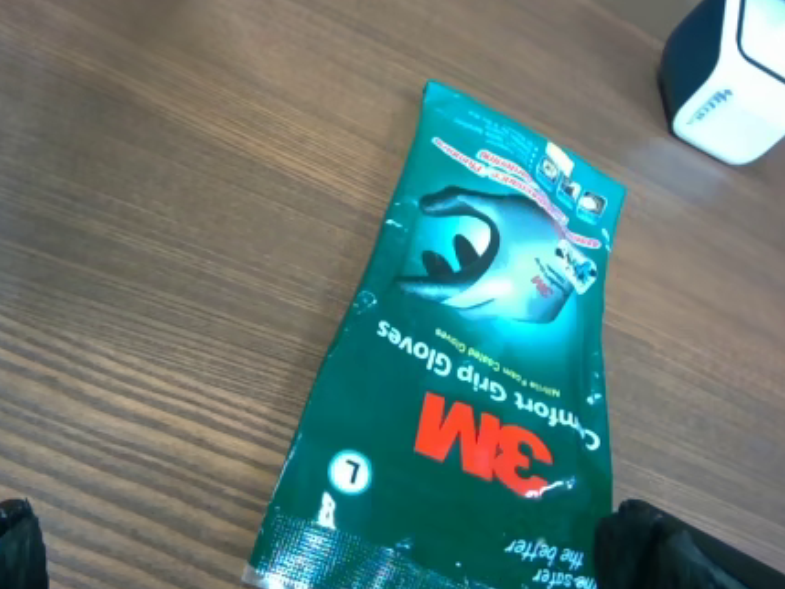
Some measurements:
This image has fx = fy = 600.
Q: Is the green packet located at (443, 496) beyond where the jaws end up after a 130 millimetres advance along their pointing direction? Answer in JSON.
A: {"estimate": false}
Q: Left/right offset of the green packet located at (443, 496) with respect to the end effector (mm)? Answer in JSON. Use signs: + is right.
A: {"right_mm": 43}
